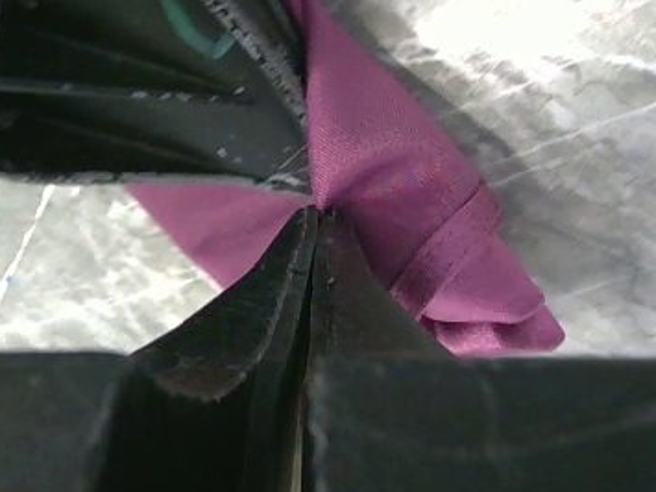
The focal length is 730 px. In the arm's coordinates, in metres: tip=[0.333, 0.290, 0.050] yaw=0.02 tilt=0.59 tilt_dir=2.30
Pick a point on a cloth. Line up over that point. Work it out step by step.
Cloth: pixel (418, 206)
Spot straight below the gripper: (381, 158)
Error right in the picture ≈ 0.018 m
Error up in the picture ≈ 0.006 m (measured in the arm's xy plane; from this camera angle, the point appears below the landing spot)
Picture right, in the arm's axes = (cos(yaw), sin(yaw)) = (cos(0.02), sin(0.02)) = (1.000, 0.020)
Picture up, in the arm's axes = (-sin(yaw), cos(yaw)) = (-0.020, 1.000)
Move = error right × picture right + error up × picture up = 0.018 × (1.000, 0.020) + 0.006 × (-0.020, 1.000) = (0.018, 0.006) m
New position = tip + move = (0.333, 0.290) + (0.018, 0.006) = (0.351, 0.296) m
Distance to move = √(0.018² + 0.006²) = 0.019 m
Lined up to begin with (within 0.02 m)? 0.019 < 0.02, so yes
